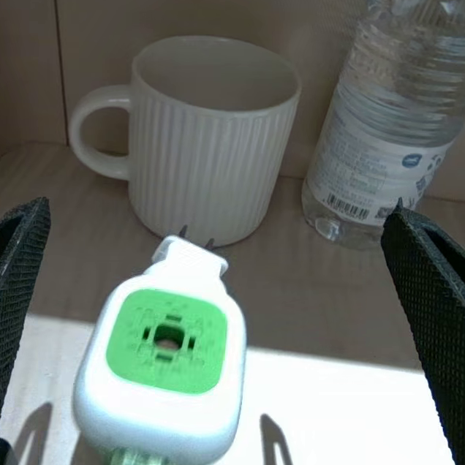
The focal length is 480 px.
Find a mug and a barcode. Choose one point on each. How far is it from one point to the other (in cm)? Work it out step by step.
Mug: pixel (208, 139), depth ≈ 24.7 cm
Barcode: pixel (349, 207), depth ≈ 29.0 cm
Difference in the image plane ≈ 9.5 cm
Depth difference = 29.0 - 24.7 = 4.3 cm
Total distance = √(difference in the image plane² + depth difference²) = √(9.5² + 4.3²) = 10.4 cm
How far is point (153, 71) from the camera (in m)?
0.276
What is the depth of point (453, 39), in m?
0.223
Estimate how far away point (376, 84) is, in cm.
24.4
